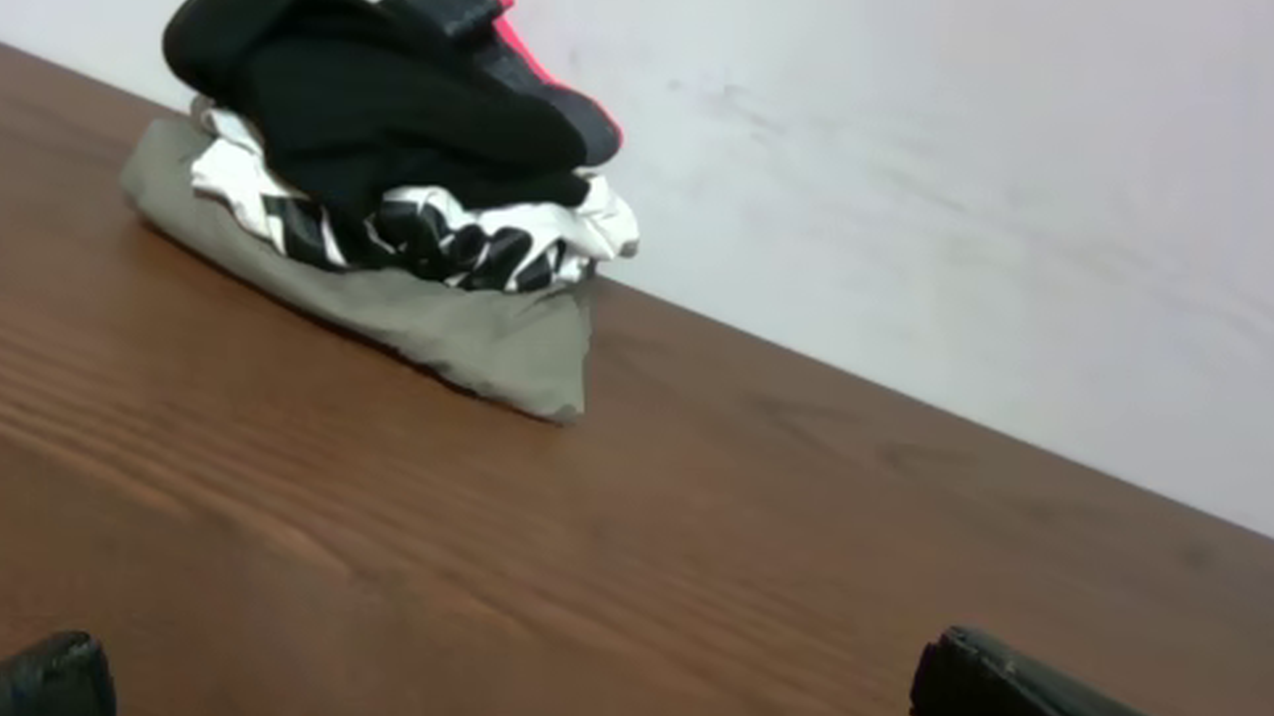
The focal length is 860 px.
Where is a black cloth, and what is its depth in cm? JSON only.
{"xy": [381, 117], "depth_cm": 41.9}
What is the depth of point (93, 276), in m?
0.411
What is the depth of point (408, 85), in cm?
43.6
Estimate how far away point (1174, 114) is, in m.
0.537
